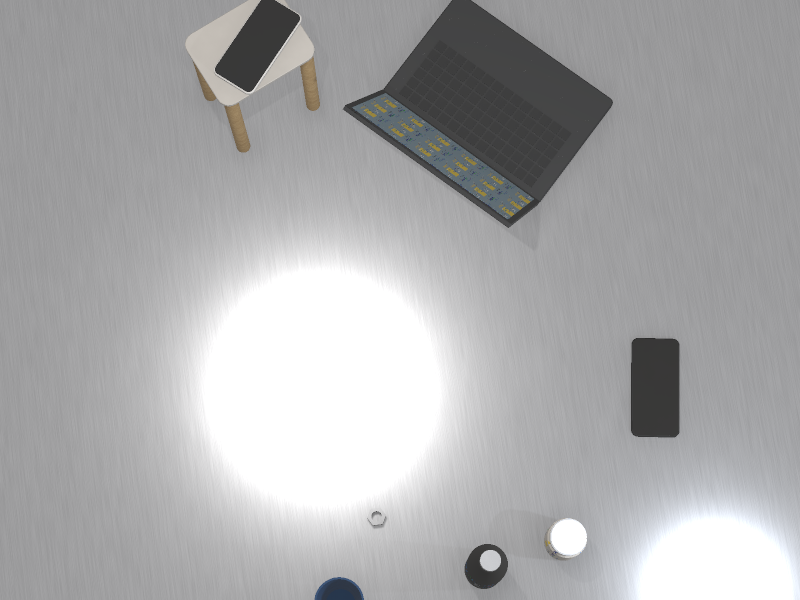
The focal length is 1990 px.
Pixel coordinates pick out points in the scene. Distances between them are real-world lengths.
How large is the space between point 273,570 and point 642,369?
65.6 centimetres

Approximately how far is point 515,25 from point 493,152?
221 mm

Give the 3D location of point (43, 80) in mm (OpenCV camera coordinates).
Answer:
(-578, -356, 3229)

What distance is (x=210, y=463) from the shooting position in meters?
3.112

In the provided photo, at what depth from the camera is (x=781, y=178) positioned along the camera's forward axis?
319.9cm

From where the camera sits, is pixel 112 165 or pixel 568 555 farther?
pixel 112 165

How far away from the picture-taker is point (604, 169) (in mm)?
3202

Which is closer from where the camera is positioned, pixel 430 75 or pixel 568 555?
pixel 568 555

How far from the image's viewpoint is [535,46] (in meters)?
3.228

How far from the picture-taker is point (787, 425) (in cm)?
312.4

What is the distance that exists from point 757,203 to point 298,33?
31.38 inches

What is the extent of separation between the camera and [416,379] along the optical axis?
10.292 feet

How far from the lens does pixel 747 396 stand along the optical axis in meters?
3.132

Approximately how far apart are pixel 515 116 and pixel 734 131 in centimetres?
35.5

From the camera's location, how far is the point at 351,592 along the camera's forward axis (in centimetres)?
306.1

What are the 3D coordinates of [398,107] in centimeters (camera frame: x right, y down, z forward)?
(-0.2, -30.7, 317.7)
